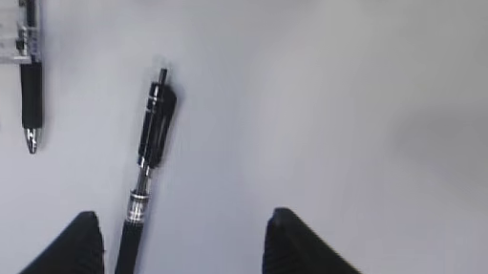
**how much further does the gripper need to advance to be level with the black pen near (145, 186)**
approximately 13.4 centimeters

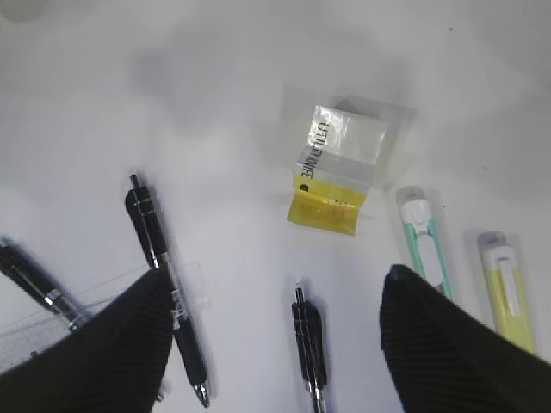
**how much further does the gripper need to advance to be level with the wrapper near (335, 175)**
approximately 9.4 centimeters

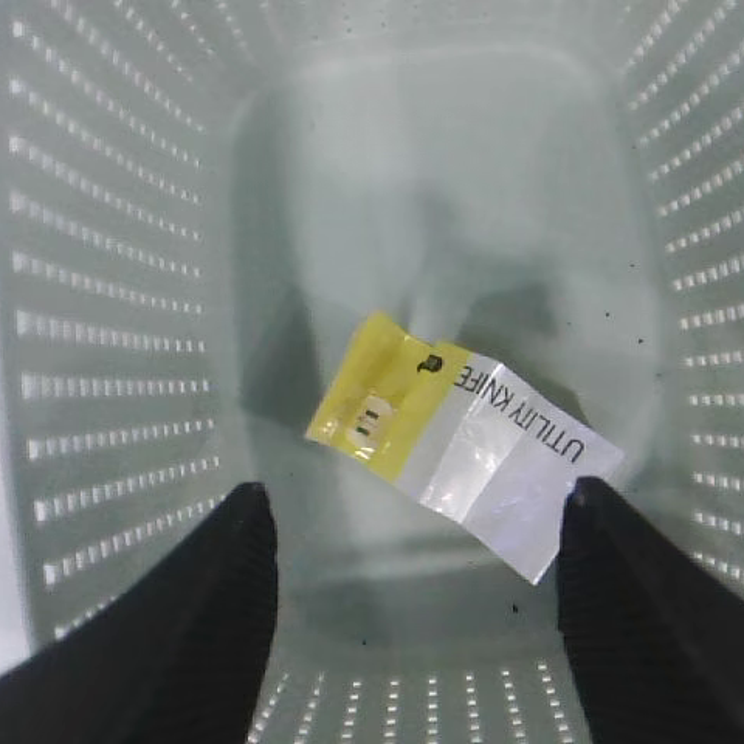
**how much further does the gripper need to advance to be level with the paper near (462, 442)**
approximately 6.1 centimeters

